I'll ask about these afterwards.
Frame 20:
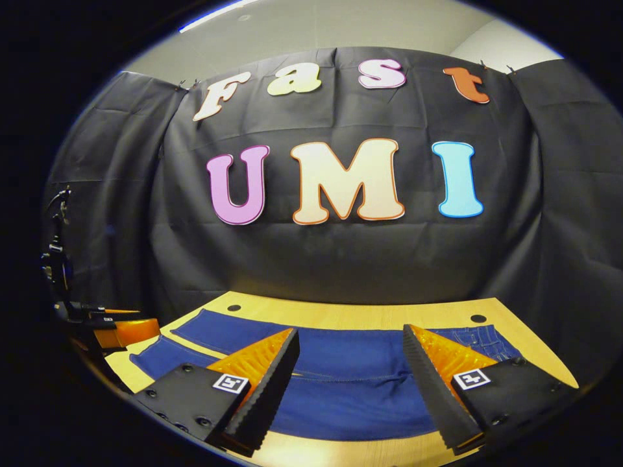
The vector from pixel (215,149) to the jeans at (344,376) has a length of 105.7 cm.
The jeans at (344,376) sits 34.9 cm from the camera.
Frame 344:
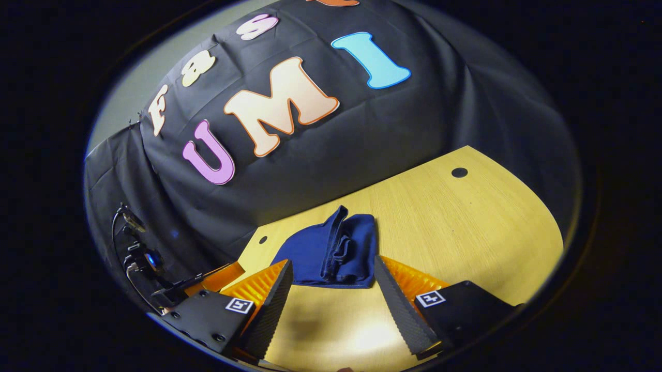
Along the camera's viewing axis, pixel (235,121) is 52.0 cm out.
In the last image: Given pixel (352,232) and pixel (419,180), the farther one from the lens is pixel (419,180).
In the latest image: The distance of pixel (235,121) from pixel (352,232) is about 61.8 cm.
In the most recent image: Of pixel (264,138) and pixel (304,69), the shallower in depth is pixel (304,69).
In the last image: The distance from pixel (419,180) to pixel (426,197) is 10.9 cm.
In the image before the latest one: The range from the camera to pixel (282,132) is 73.5 cm.
